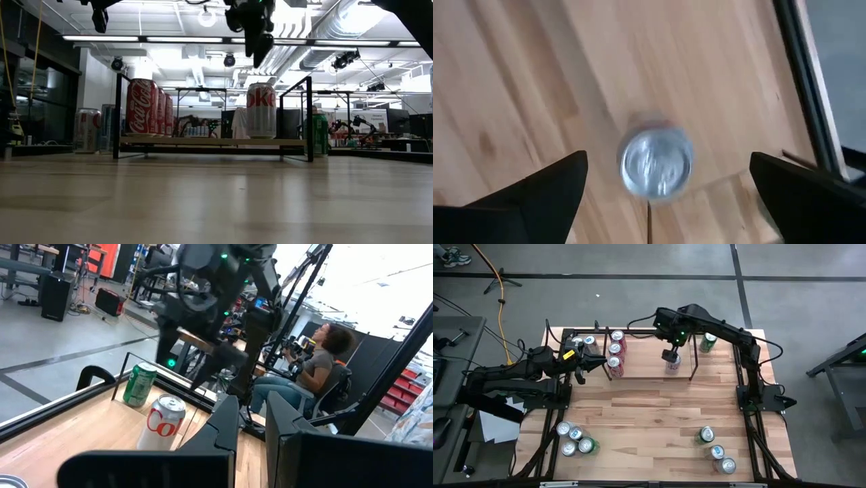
fingers to the silver can seen at (656, 164) forward along the tool axis (centimeters) = 5.2
finger alignment to the silver can seen at (656, 164) (centimeters; count right and down as positive) = (-0.8, 3.5)
